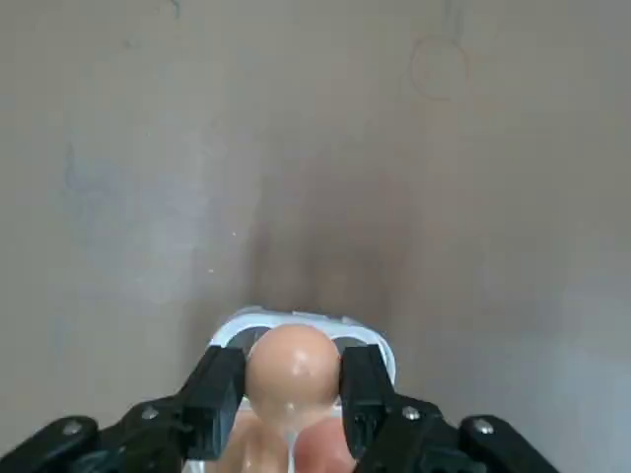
**Question:** Not the pixel distance, the real one: how far is the surface at x=183, y=139 from the surface at x=302, y=49?
**Answer:** Approximately 9.1 centimeters

**Question:** How far from the camera would you say the surface at x=22, y=341 is?
**Answer:** Approximately 21.0 centimeters

**Question:** Is the surface at x=431, y=328 at less than 60 centimeters from the camera?
**Answer:** Yes

**Question:** Quick one: depth of the surface at x=68, y=382?
**Answer:** Approximately 21.4 centimeters

**Question:** Looking at this photo, what's the depth of the surface at x=183, y=139?
**Answer:** Approximately 22.4 centimeters

**Question:** Camera-to-surface at x=14, y=283 range?
**Answer:** Approximately 20.9 centimeters

**Question:** Is it more than 11 centimeters from the camera to the surface at x=302, y=49?
**Answer:** Yes

**Question:** Measure how far the surface at x=68, y=382 and the surface at x=64, y=206 are from each other.
**Answer:** Approximately 10.0 centimeters

